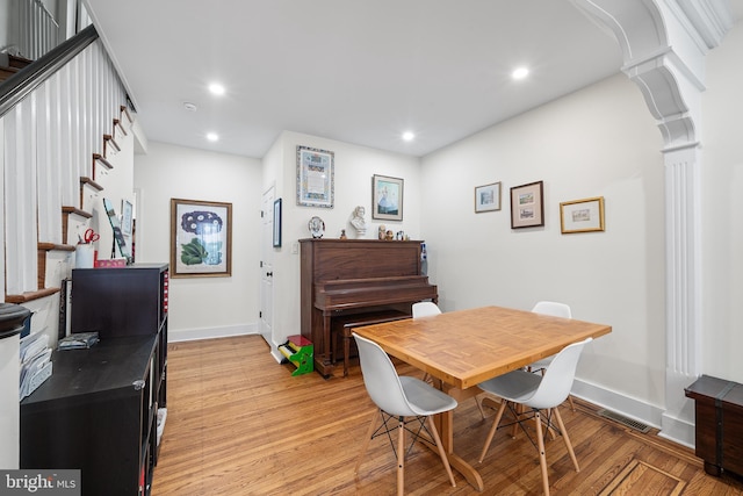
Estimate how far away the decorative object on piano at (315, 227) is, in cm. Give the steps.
Opposite edges: (316, 215), (316, 238)
Real size ≈ 28.8 cm
Size in pixels = 238 - 215 = 23 px
Focal length ≈ 300 px
Distance from the camera = focal length * real size / size in pixels = 300 * 28.8 / 23 = 375.7 cm
